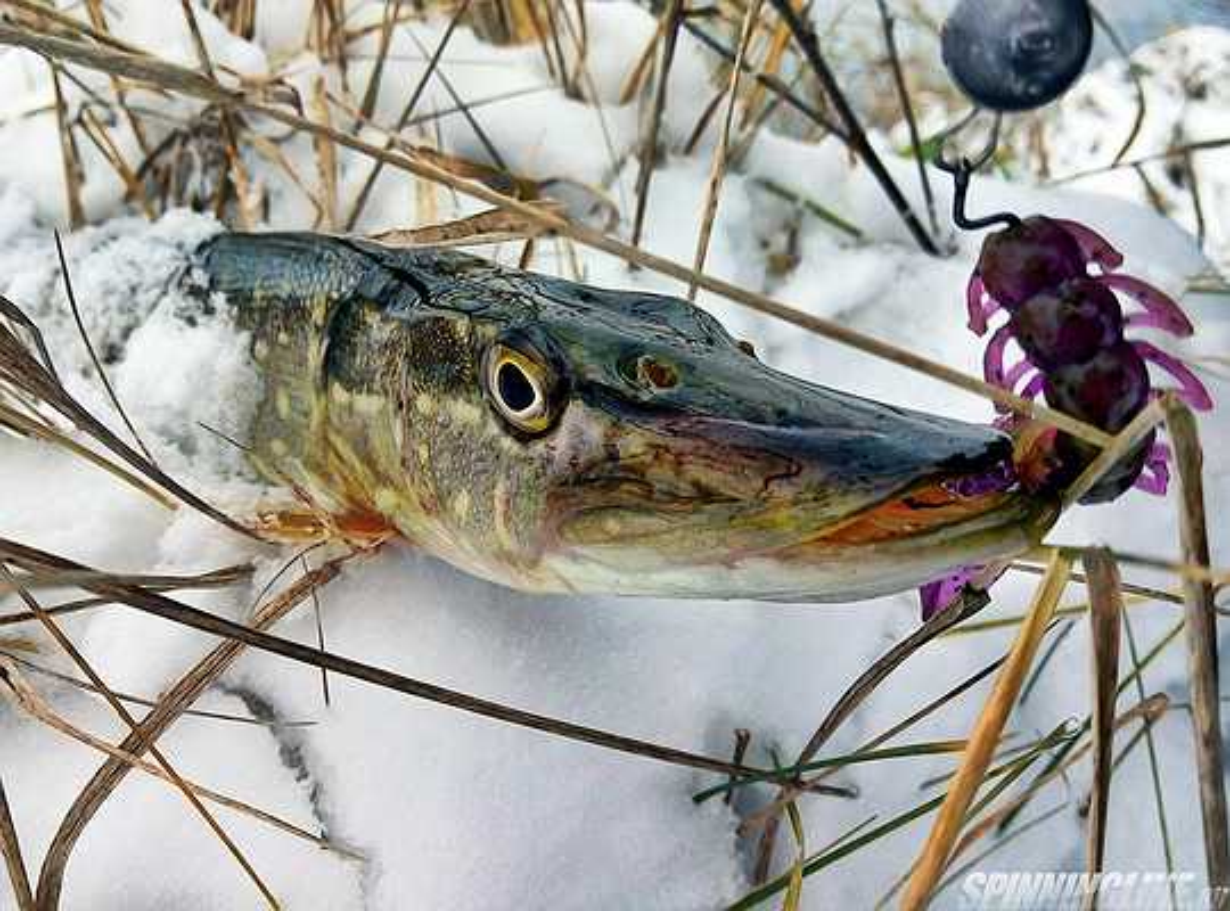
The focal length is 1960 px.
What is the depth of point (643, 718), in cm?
35.8
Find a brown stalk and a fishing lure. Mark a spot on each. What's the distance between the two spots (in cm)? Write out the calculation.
Brown stalk: at (1199, 638), depth ~ 26.4 cm
Fishing lure: at (1069, 349), depth ~ 27.1 cm
Offset in the image plane ~ 4.2 cm
Depth offset = 27.1 - 26.4 = 0.7 cm
Distance = sqrt(offset in the image plane**2 + depth offset**2) = sqrt(4.2**2 + 0.7**2) = 4.3 cm
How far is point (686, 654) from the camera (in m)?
0.367
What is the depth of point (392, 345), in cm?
35.5
